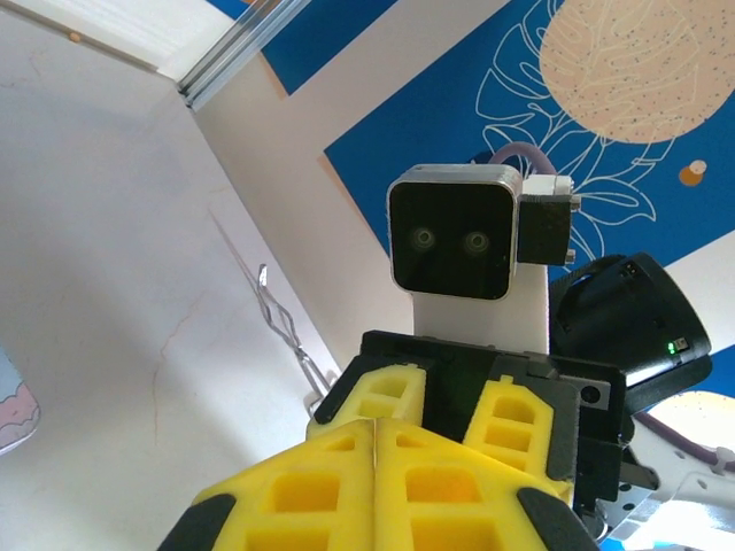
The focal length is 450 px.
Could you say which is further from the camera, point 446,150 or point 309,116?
point 309,116

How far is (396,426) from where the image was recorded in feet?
0.282

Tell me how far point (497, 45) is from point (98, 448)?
0.669 m

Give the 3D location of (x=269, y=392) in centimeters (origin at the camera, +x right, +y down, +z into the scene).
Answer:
(-11.0, 13.1, 50.4)

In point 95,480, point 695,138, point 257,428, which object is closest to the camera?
point 95,480

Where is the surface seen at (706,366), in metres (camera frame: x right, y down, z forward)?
(0.163, 0.044, 0.215)

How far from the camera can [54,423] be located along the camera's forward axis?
0.306 metres

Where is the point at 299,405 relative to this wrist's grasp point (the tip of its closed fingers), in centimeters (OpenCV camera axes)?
(-8.3, 12.1, 44.2)

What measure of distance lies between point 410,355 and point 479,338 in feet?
0.089

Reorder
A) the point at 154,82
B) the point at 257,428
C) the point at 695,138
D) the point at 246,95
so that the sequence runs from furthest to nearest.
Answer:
the point at 246,95 > the point at 154,82 > the point at 695,138 > the point at 257,428

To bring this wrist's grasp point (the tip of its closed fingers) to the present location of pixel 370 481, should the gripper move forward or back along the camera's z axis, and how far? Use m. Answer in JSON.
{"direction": "back", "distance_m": 0.027}

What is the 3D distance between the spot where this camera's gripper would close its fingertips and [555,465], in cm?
4.5

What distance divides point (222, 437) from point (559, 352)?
0.323 m

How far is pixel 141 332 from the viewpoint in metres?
0.407

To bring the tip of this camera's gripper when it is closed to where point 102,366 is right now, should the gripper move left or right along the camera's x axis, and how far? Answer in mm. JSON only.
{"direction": "left", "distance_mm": 214}

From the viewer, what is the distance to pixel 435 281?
0.161 meters

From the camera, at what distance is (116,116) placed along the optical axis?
1.807 ft

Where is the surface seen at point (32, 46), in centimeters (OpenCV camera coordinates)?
(-37.1, -25.3, 49.6)

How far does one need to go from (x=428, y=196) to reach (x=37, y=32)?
60.0cm

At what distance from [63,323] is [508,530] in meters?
0.391

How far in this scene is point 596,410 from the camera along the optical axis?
0.503 feet

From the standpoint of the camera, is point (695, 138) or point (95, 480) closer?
point (95, 480)

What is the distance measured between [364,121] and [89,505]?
23.69 inches

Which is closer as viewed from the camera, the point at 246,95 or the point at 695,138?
the point at 695,138

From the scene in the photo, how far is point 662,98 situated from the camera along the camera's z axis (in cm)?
57.2

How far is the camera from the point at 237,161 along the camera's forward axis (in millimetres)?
793

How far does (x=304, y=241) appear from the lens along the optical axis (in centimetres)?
75.9
